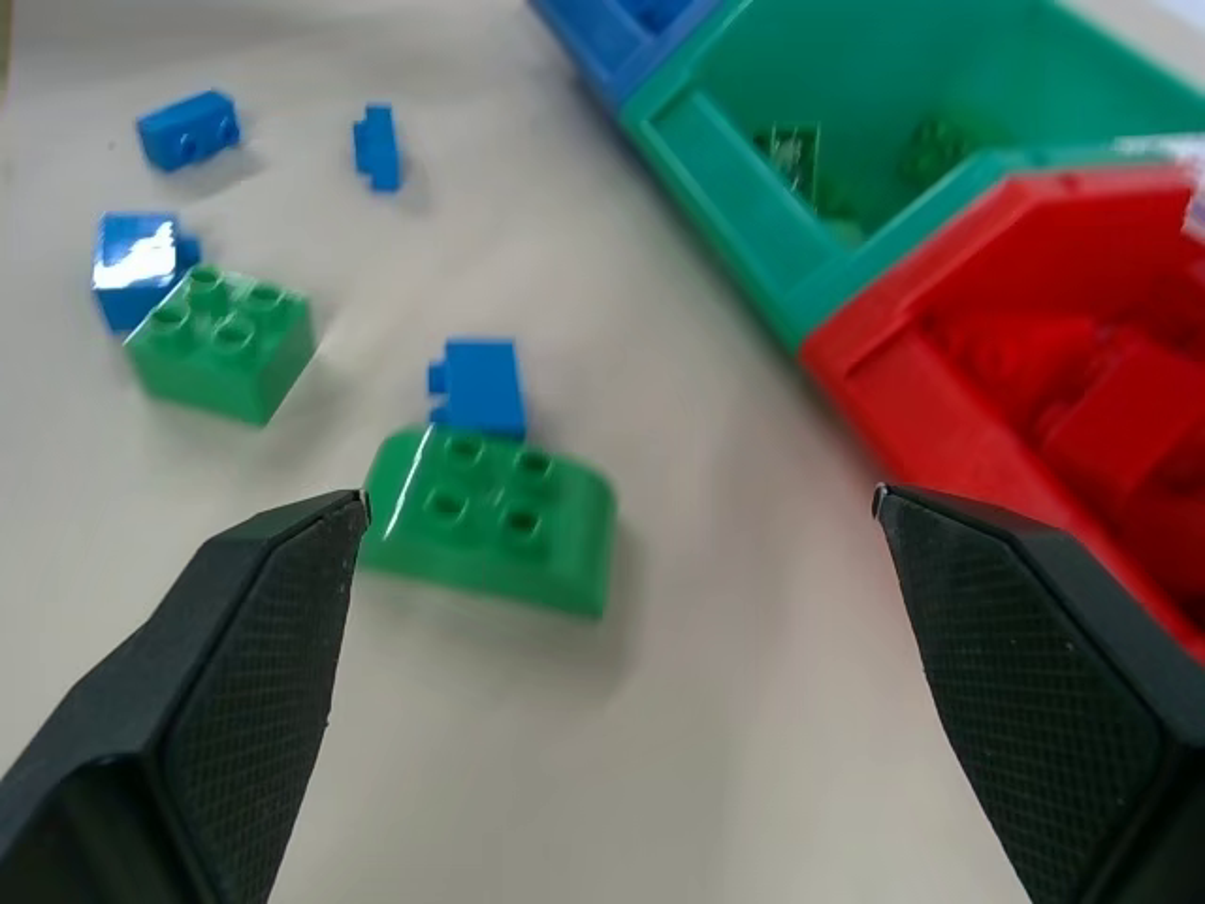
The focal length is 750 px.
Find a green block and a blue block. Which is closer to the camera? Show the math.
Green block: pixel (475, 513), depth ≈ 16.8 cm
Blue block: pixel (475, 377), depth ≈ 20.2 cm
Comparison: 16.8 < 20.2
Answer: green block
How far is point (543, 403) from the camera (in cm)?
21.6
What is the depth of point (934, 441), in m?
0.19
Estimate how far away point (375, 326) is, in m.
0.23
